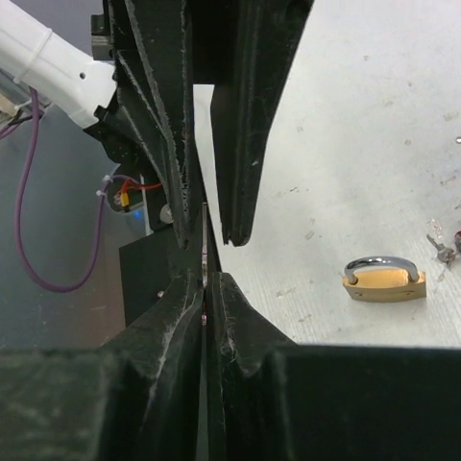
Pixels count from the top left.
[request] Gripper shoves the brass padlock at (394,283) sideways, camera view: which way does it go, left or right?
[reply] right
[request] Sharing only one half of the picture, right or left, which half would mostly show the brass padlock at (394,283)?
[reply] right
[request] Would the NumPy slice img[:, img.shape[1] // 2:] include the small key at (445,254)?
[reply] yes
